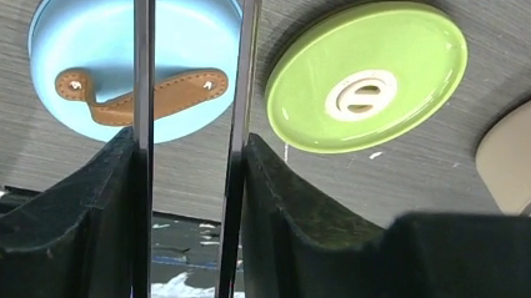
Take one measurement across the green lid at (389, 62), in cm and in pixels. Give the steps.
Real size ≈ 11.0 cm
Opposite edges: (270, 122), (458, 28)
Apparent size = √((458 - 270)² + (122 - 28)²) = 210 px
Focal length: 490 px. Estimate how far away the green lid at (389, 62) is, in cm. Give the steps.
Distance from the camera = focal length × real size / apparent size = 490 × 11.0 / 210 = 25.7 cm
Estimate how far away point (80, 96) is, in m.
0.232
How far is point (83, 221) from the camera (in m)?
0.079
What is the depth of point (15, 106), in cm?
27.0
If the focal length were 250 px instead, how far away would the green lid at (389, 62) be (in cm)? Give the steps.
Distance from the camera = focal length × real size / apparent size = 250 × 11.0 / 210 = 13.1 cm
